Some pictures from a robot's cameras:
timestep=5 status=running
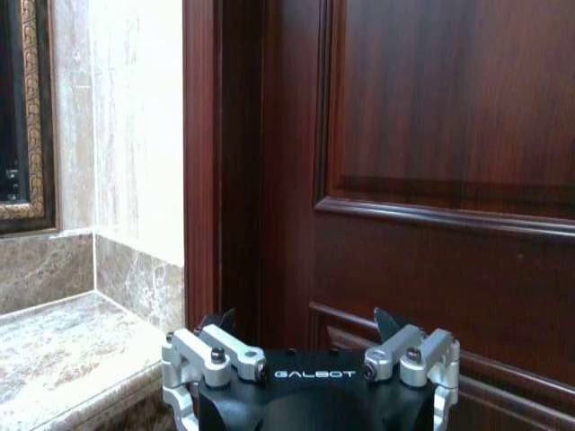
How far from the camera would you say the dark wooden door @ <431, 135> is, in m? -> ~0.383 m.
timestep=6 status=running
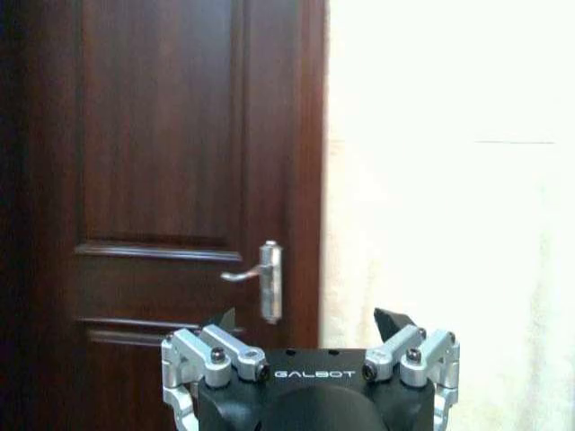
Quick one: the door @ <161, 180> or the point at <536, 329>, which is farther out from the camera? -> The door @ <161, 180>.
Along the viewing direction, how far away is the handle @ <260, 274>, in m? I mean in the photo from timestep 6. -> ~0.692 m.
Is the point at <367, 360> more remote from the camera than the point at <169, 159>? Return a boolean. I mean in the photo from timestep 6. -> False
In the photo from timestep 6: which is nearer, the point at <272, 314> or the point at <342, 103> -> The point at <342, 103>.
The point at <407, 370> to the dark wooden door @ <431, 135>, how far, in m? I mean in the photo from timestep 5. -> ~0.321 m.
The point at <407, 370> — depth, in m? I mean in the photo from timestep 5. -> ~0.124 m.
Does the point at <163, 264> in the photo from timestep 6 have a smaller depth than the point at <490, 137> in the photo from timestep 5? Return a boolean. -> False
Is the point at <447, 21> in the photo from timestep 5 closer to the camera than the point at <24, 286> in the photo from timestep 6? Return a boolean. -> True
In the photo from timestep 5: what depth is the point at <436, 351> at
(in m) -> ~0.136 m.
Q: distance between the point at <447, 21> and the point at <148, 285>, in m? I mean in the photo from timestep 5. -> ~0.601 m.
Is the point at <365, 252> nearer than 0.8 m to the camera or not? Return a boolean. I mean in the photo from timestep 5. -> True
